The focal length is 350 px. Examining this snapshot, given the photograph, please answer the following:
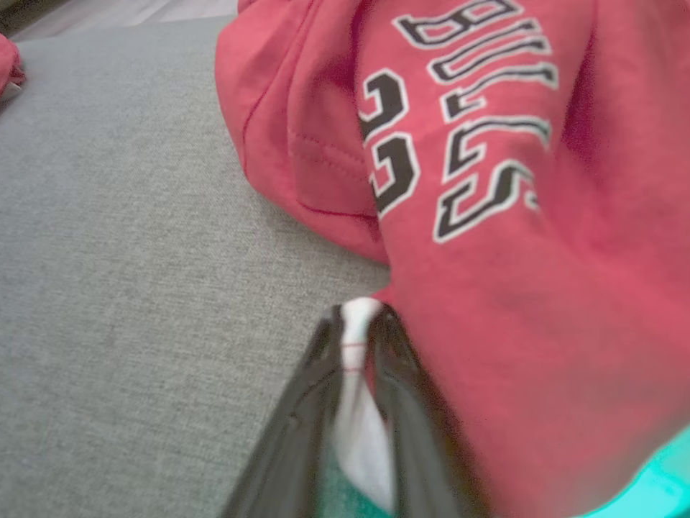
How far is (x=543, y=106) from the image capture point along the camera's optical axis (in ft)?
0.237

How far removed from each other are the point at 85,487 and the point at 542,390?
11.3cm

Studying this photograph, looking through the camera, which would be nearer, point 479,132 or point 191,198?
point 479,132

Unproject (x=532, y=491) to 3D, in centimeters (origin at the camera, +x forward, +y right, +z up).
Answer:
(5.8, 3.3, -4.1)

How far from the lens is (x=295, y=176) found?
0.103 metres

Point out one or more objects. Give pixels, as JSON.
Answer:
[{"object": "red garment", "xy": [576, 216]}]

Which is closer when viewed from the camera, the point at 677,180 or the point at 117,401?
the point at 677,180

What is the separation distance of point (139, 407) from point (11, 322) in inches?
2.61

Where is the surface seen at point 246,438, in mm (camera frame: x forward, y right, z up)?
(87, -25, -45)

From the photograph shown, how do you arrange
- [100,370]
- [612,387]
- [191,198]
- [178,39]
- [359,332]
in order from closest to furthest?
1. [612,387]
2. [359,332]
3. [100,370]
4. [191,198]
5. [178,39]

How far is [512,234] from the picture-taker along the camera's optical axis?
0.065 meters

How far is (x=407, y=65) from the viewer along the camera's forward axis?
0.268 ft

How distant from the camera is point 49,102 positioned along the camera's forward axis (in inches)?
8.62

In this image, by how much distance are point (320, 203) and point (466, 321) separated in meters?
0.056

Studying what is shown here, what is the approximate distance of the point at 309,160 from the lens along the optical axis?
0.099 m

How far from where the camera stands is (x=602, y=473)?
0.059 meters

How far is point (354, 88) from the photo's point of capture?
0.303 feet

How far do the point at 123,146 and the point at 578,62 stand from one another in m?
0.181
